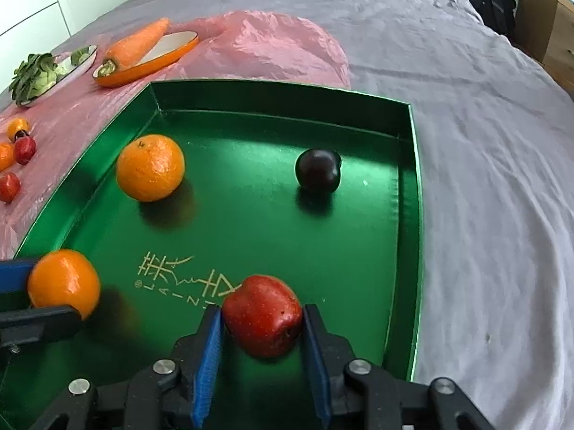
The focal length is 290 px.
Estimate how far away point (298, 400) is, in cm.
11.2
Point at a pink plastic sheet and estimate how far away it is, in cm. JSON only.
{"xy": [239, 44], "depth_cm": 26.9}
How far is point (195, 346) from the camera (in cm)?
8.8
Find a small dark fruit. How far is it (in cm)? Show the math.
Location: (317, 167)
Opposite edges: (295, 169), (340, 172)
Size in pixels = sqrt((340 - 295)**2 + (172 - 169)**2) = 45 px
Physical size ~ 2.6 cm
Distance = focal length * physical size / size in pixels = 290 * 2.6 / 45 = 16.8 cm
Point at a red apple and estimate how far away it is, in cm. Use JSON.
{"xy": [263, 313], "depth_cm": 10.6}
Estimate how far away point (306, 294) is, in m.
0.139
